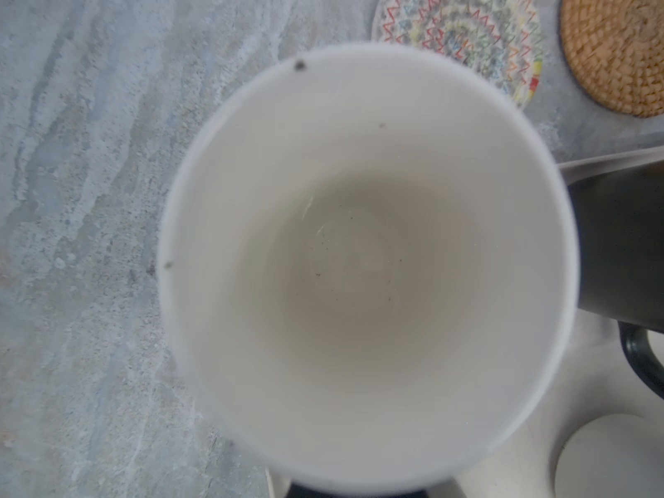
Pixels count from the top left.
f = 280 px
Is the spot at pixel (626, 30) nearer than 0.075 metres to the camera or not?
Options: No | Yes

No

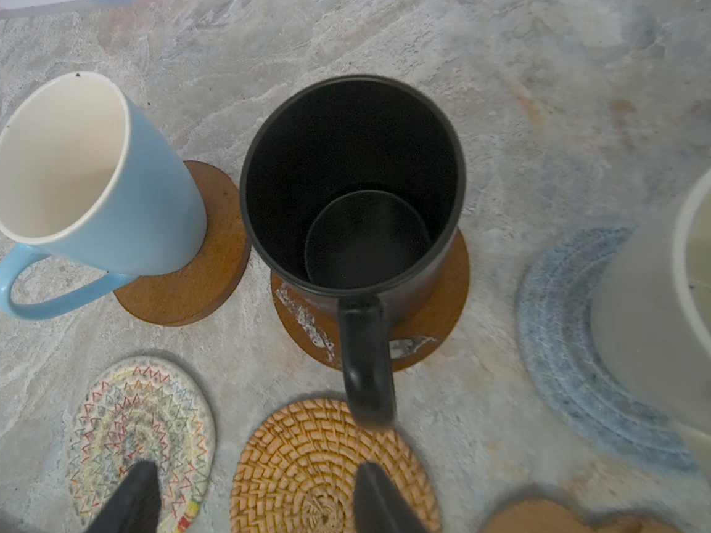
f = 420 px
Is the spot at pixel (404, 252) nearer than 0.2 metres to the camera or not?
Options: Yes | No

No

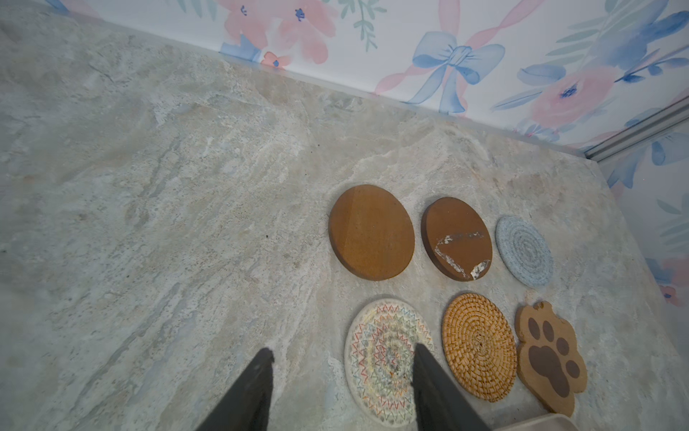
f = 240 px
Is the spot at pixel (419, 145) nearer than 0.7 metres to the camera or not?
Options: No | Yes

Yes

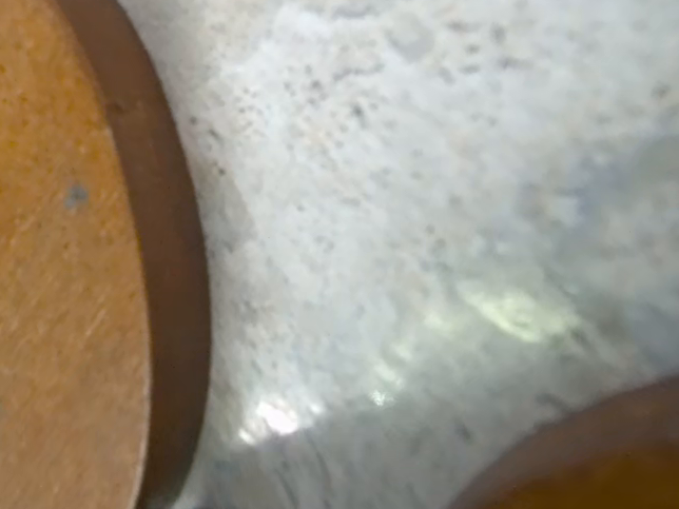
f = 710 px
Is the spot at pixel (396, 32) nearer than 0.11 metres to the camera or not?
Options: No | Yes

Yes

